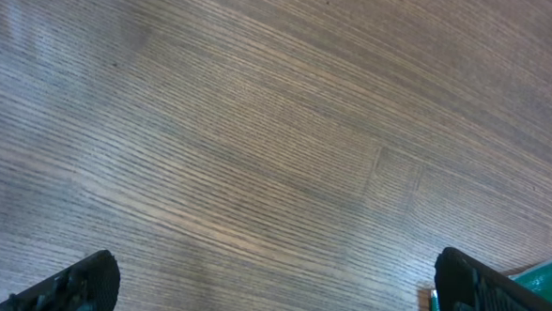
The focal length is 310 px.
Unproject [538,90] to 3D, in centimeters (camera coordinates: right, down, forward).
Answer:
(22.8, -5.6, 26.1)

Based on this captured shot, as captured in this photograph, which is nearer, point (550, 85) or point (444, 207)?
point (444, 207)

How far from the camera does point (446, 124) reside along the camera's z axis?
23.1 cm

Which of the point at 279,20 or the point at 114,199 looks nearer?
the point at 114,199

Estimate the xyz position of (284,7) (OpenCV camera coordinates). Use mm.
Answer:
(6, -100, 205)

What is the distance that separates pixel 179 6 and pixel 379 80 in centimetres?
14.2

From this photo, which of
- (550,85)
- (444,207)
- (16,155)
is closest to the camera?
(16,155)

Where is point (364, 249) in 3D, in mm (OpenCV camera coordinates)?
(60, 63, 203)

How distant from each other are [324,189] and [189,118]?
0.315 feet

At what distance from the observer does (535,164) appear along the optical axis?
0.826 ft

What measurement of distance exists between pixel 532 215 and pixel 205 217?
262 millimetres

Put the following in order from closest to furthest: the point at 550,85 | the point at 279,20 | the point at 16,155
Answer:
the point at 16,155
the point at 279,20
the point at 550,85

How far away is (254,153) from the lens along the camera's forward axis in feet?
0.623

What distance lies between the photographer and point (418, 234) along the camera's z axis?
215 mm

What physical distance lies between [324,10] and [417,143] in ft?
0.381

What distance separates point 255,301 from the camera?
181mm

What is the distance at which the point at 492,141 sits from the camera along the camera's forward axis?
24.2 cm

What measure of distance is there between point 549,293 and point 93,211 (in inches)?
13.38

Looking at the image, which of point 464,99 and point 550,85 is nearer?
point 464,99

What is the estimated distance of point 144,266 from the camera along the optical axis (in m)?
0.167

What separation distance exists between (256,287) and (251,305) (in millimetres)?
11

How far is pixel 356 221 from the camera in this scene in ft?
0.668

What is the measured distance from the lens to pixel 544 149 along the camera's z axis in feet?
0.841
